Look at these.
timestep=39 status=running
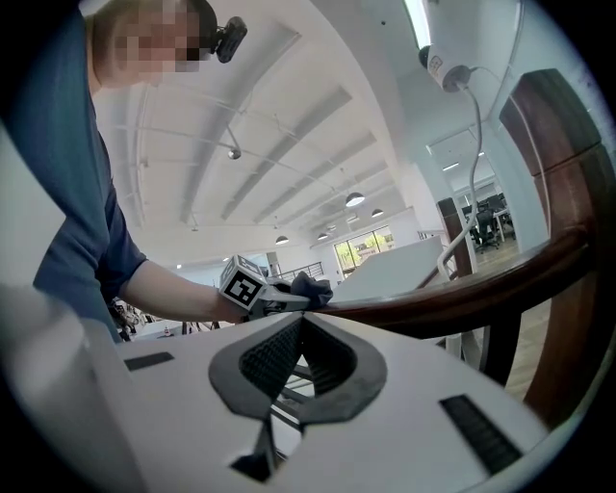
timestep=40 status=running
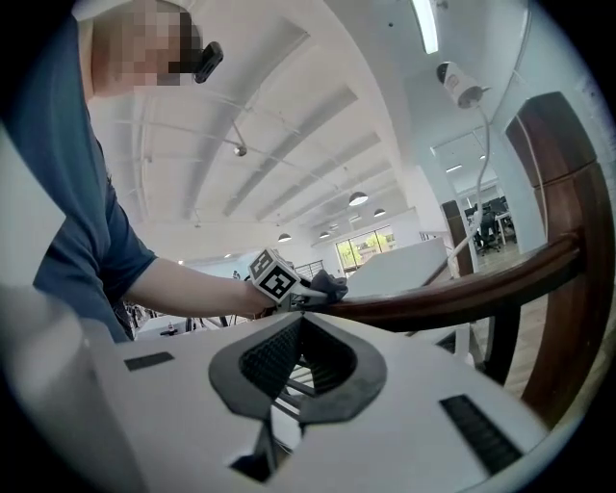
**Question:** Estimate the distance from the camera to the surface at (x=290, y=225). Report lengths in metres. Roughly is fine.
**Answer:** Roughly 6.3 meters from the viewpoint.

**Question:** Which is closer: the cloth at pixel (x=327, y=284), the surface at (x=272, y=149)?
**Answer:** The cloth at pixel (x=327, y=284), it seems.

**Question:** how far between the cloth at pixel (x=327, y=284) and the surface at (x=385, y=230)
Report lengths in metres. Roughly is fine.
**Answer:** Around 6.8 meters, point to point.

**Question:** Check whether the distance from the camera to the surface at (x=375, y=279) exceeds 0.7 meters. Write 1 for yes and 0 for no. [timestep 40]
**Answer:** 1

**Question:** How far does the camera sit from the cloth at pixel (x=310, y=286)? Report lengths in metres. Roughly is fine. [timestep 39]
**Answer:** 0.3 meters or so.

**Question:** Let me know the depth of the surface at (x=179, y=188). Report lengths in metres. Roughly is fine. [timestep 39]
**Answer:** I'd estimate 2.8 meters.

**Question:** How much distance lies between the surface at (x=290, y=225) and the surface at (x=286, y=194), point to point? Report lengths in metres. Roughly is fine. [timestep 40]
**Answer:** I'd say 1.7 meters.

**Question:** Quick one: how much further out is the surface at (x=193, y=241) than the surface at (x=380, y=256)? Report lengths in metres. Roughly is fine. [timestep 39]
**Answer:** The gap is 2.7 meters.

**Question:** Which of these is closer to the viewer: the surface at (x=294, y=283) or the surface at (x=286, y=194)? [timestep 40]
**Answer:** The nearer one is the surface at (x=294, y=283).

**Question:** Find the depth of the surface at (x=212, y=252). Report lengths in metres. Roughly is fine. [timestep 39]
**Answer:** Somewhere near 4.5 meters.

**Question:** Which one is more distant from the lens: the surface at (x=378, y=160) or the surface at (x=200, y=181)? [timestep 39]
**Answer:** The surface at (x=378, y=160) sits farther back.

